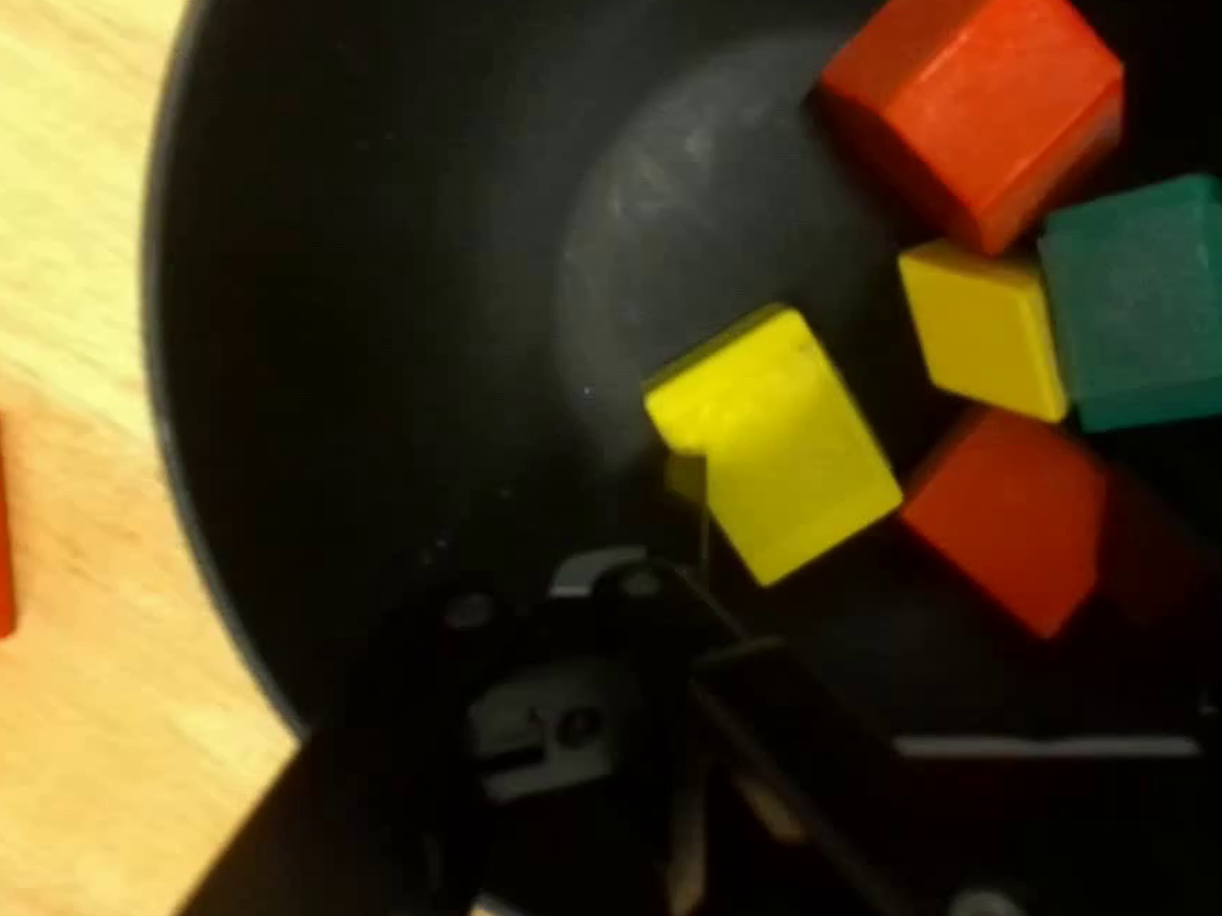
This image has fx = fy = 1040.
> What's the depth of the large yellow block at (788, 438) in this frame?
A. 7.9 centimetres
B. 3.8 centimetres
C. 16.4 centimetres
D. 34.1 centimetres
C
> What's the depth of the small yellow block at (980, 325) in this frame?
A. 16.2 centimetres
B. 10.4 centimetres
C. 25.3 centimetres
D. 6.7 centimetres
A
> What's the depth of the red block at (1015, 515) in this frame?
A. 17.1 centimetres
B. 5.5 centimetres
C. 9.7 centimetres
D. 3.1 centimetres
A
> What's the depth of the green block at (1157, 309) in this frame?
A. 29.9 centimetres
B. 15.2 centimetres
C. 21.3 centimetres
B
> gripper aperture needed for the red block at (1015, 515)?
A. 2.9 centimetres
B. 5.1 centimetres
A
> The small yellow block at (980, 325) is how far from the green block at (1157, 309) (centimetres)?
2.6 centimetres
